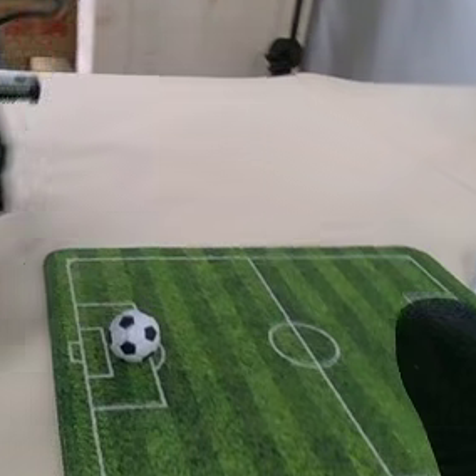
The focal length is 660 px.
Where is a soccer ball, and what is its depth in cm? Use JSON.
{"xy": [134, 332], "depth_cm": 28.0}
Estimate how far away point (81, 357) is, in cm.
28.9
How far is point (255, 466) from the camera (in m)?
0.239
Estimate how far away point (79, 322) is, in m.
0.312
